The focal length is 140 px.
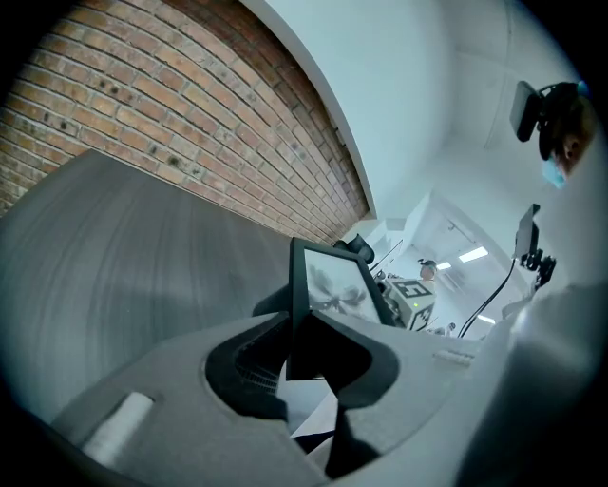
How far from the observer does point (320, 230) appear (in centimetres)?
127.4

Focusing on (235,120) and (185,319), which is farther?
(235,120)

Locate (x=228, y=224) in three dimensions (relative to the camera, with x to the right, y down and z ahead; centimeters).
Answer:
(-32.5, -7.8, 58.3)

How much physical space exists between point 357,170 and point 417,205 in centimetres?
94.1

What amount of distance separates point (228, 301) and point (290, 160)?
26.65 inches

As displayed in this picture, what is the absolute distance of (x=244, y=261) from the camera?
49.0 cm

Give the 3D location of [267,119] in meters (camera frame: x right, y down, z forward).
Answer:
(-0.148, -0.510, 0.482)

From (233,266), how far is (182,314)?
0.222 metres

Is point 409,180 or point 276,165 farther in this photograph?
point 409,180

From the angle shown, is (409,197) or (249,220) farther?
(409,197)

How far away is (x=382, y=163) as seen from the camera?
0.833m

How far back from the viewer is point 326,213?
1.141 metres

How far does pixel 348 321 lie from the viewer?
8.5 cm

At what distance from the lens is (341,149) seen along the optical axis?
0.782 metres

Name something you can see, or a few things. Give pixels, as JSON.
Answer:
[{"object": "brick wall", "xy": [172, 115]}]

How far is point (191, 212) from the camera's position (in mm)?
438

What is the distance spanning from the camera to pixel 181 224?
36.9 centimetres

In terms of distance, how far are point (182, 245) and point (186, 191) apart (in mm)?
328
